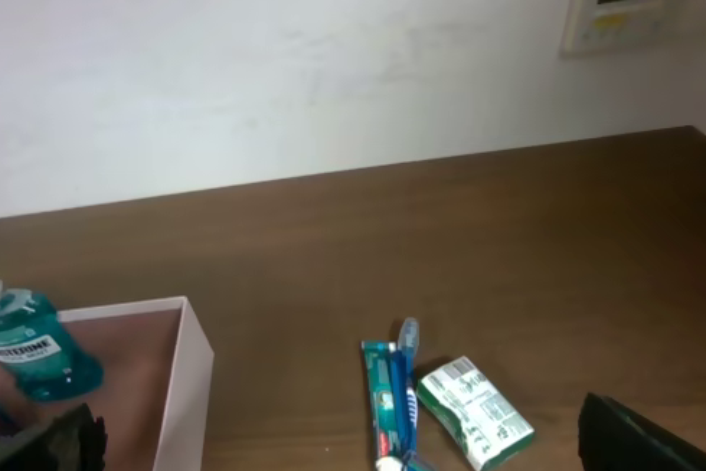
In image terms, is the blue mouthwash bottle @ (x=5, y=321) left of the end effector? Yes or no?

Yes.

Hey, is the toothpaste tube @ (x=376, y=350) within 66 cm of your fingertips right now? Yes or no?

Yes.

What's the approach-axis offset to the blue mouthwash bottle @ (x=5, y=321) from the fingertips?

25.0 cm.

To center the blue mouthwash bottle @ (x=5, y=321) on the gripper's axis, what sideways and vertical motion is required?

Left by 26.0 cm and down by 13.4 cm.

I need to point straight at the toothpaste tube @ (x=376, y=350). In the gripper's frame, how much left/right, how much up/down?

Right by 5.3 cm and down by 20.3 cm.

